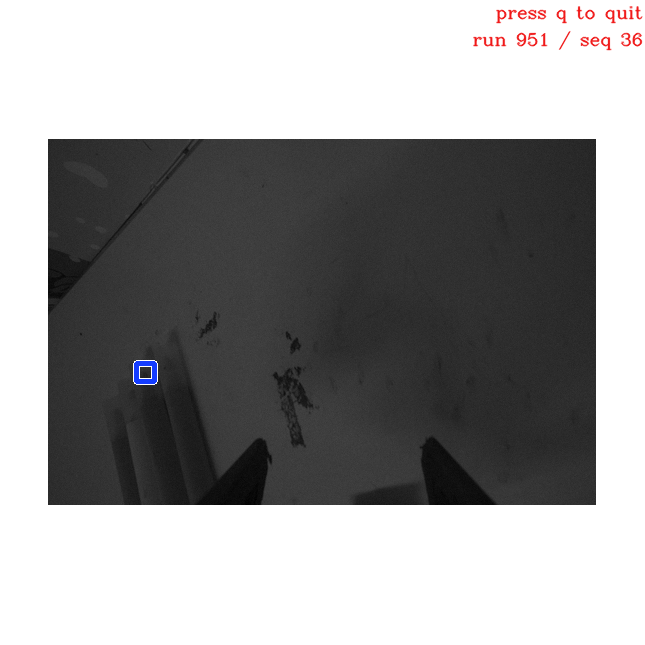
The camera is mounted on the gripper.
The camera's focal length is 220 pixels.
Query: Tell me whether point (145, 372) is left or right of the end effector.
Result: Left.
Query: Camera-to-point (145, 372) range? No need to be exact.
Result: Roughly 18 centimeters.
